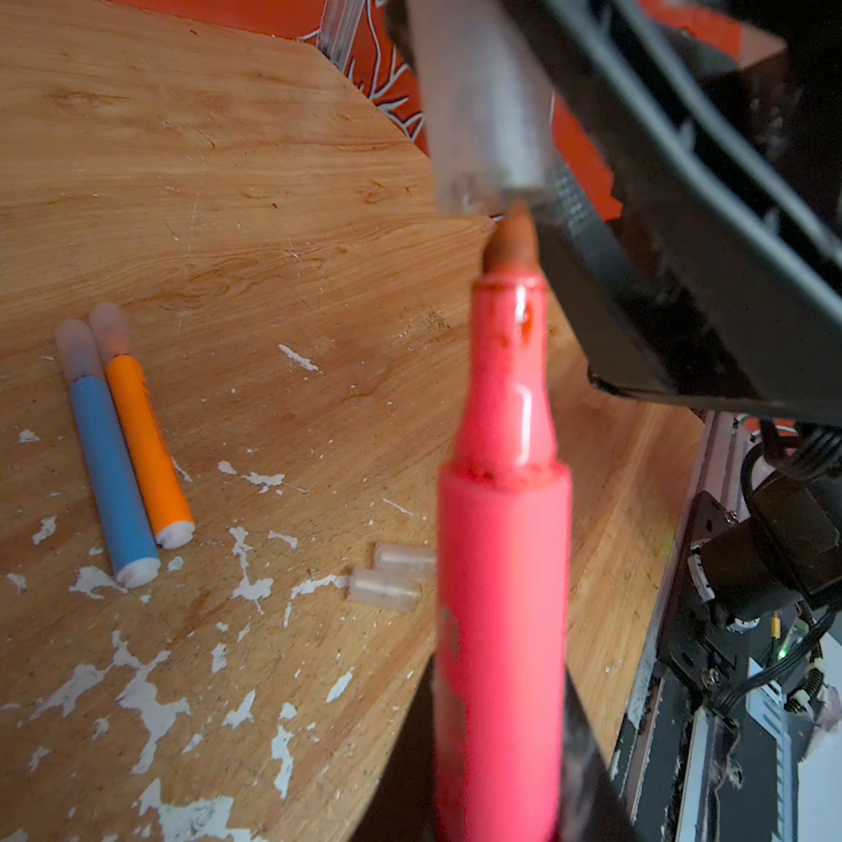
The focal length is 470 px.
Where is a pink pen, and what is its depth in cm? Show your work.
Location: (503, 542)
Opposite edges: (438, 522), (569, 525)
Apparent size = √((569 − 438)² + (525 − 522)²) = 131 px
True size ≈ 1.4 cm
Depth = focal length × true size / apparent size = 470 × 1.4 / 131 = 5.0 cm
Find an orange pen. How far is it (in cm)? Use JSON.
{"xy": [166, 504], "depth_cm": 21.2}
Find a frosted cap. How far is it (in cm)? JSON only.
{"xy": [77, 349], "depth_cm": 23.3}
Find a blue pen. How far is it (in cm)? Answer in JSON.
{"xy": [133, 553], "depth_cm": 19.5}
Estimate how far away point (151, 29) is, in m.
0.461
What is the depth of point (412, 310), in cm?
41.1
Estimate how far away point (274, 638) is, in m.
0.215
